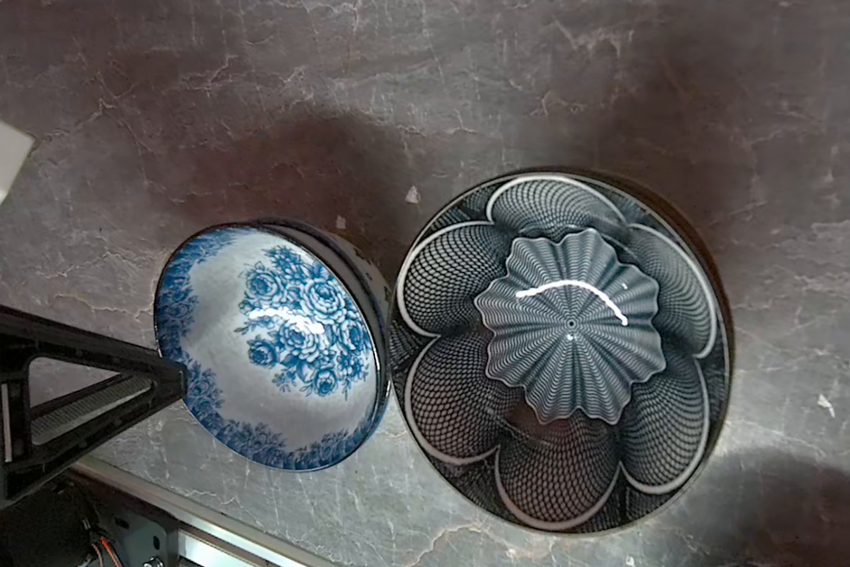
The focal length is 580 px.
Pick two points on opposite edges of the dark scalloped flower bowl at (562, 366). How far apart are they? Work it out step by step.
Actual size: about 11.2 cm
Edges: (392, 352), (728, 352)
Size in the image = 728 - 392 = 336 px
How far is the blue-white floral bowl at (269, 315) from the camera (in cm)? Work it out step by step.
Actual size: about 11.9 cm
Edges: (267, 222), (274, 466)
Size in the image = sqrt((274 - 267)^2 + (466 - 222)^2) = 244 px
Depth = focal length * actual size / size in the image = 580 * 11.9 / 244 = 28.3 cm
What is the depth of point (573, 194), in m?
0.181
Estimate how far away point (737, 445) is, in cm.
28.0
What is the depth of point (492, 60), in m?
0.277
